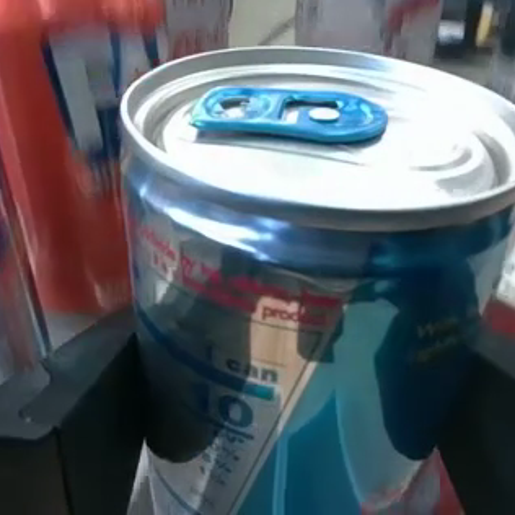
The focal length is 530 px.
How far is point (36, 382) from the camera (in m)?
0.07
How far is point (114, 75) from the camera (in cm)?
14.5
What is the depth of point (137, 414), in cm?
8.3
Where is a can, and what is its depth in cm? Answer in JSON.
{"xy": [331, 165], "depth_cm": 5.5}
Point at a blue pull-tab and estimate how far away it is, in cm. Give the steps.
Pixel: (316, 116)
Edges: (193, 110), (387, 120)
Size in pixels = √((387 − 193)² + (120 − 110)²) = 194 px
True size ≈ 2.3 cm
Distance = focal length × true size / size in pixels = 530 × 2.3 / 194 = 6.3 cm
